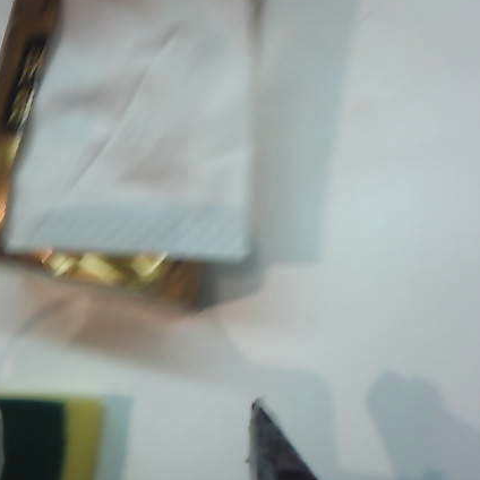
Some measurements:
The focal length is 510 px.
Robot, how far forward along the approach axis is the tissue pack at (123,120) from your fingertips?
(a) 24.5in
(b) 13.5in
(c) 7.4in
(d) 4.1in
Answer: d
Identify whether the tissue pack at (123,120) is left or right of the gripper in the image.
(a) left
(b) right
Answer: a
